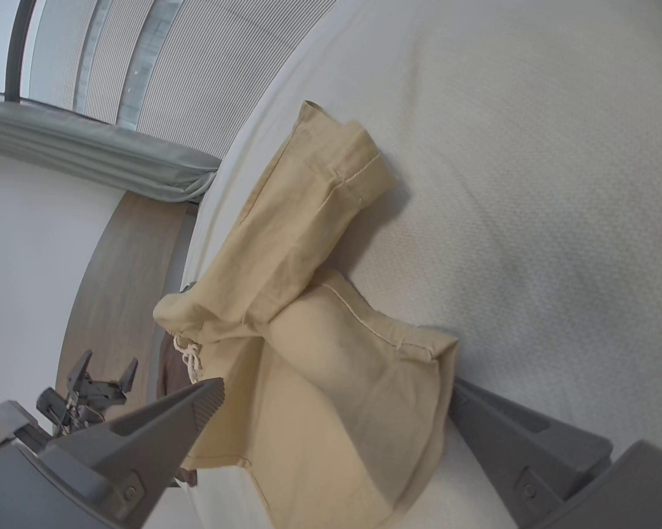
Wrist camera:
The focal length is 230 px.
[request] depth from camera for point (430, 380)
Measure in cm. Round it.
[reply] approx. 7 centimetres
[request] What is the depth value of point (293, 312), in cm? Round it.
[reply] approx. 11 centimetres
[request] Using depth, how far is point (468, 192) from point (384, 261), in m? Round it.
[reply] approx. 0.05 metres
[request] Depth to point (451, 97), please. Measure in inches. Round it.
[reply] approx. 4 inches
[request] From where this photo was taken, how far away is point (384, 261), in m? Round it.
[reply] approx. 0.11 metres
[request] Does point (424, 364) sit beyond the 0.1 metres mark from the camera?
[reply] nope
